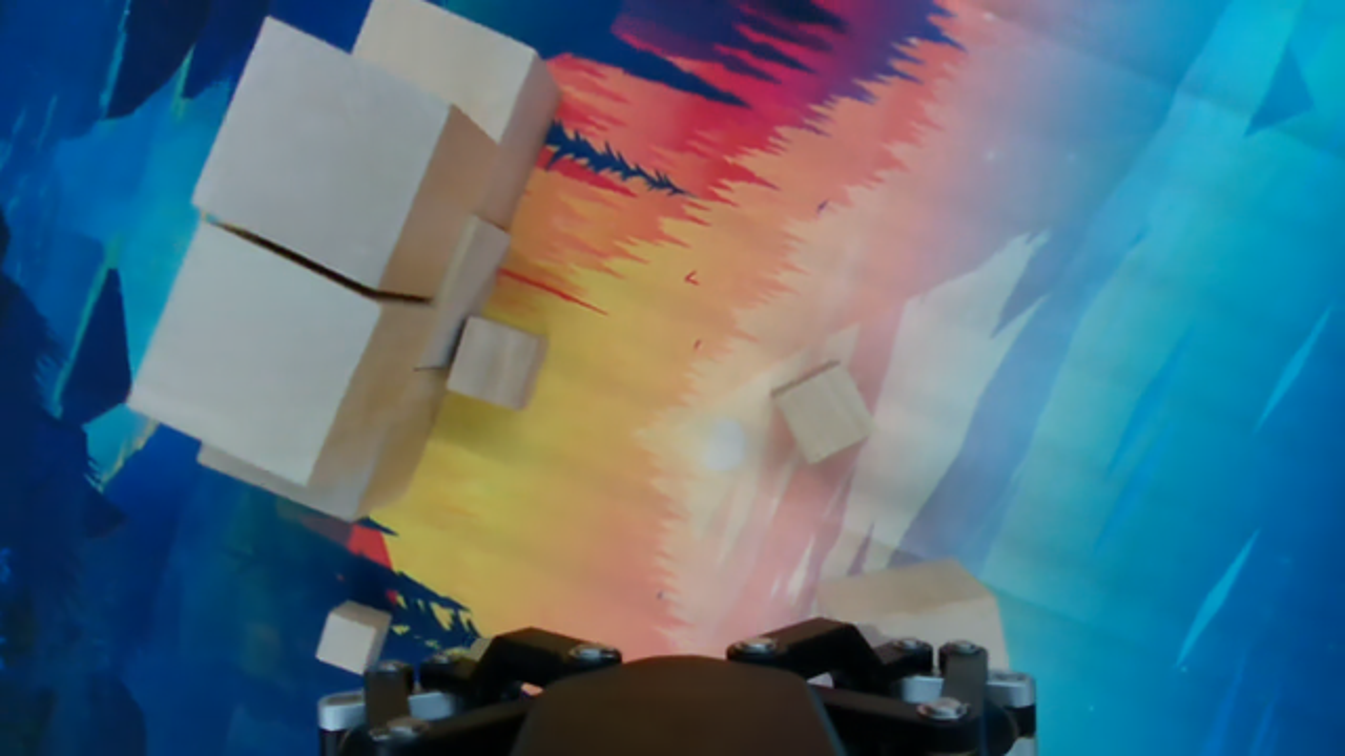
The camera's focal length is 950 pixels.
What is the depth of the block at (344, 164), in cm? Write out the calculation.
Physical span ≈ 7.8 cm
Endpoints: (227, 112), (466, 220)
Apparent span = √((466 - 227)² + (220 - 112)²) = 262 px
Distance from the camera = focal length × physical span / apparent span = 950 × 7.8 / 262 = 28.3 cm
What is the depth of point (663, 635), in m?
0.404
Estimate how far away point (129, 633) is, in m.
0.409
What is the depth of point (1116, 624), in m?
0.400
